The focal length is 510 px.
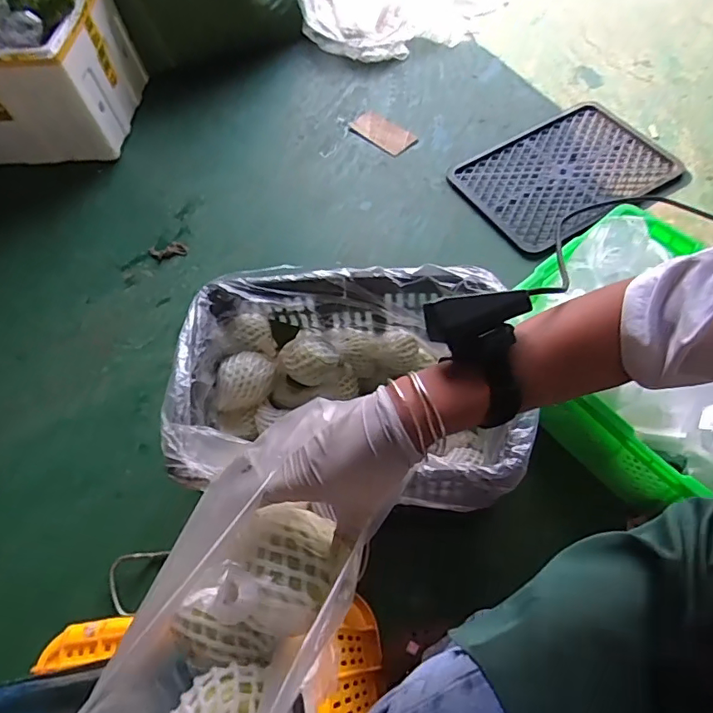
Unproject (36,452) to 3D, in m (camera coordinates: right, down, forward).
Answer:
(-0.640, 0.194, 1.042)

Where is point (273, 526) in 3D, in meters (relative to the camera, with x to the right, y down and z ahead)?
(-0.061, 0.126, 0.376)

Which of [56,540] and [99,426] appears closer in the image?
[56,540]

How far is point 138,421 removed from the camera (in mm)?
1056

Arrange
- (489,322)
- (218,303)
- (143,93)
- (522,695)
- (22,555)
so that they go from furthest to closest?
1. (143,93)
2. (22,555)
3. (218,303)
4. (522,695)
5. (489,322)

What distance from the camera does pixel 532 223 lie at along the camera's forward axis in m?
1.228

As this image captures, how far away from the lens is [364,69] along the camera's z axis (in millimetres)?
1627

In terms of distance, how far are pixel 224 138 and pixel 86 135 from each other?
364mm

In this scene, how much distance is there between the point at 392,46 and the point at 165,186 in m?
0.855

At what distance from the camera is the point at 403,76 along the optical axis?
1616 mm

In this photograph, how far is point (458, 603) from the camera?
1073 millimetres

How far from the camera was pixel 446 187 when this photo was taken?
1.328 meters

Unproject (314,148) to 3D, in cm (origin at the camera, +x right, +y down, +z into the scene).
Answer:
(-11.8, -59.3, 149.3)

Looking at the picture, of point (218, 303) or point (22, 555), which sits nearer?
point (218, 303)

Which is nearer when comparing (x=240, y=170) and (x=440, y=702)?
(x=440, y=702)

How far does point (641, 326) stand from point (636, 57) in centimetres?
153.4

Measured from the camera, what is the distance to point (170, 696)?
0.373 m

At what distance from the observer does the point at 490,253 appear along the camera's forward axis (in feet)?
3.979

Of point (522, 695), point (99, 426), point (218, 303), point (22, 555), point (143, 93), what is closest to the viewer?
point (522, 695)

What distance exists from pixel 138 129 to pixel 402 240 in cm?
96.1

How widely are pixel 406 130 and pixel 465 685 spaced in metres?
1.425

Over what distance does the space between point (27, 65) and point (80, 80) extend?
119 millimetres

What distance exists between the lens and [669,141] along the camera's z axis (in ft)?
4.345
